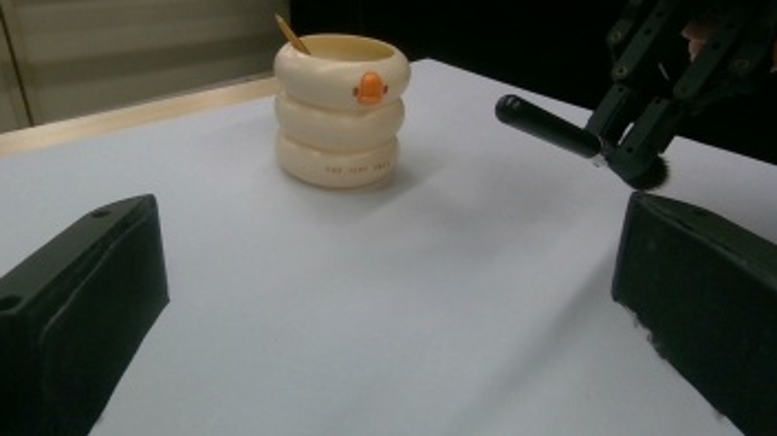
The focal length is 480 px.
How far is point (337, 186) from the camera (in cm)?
36.3
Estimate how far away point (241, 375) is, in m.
0.221
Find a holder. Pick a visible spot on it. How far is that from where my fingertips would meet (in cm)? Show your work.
Where the fingertips would meet: pixel (379, 213), depth ≈ 11.4 cm
Holder: pixel (340, 113), depth ≈ 33.9 cm
Ahead = object depth - fingertip depth = 33.9 - 11.4 = 22.5 cm
Right of the fingertips ≈ -0.9 cm
Down from the fingertips ≈ -5.6 cm
Distance = sqrt(ahead^2 + right^2 + down^2) = sqrt(22.5^2 + (-0.9)^2 + (-5.6)^2) = 23.2 cm
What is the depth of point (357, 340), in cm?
24.5
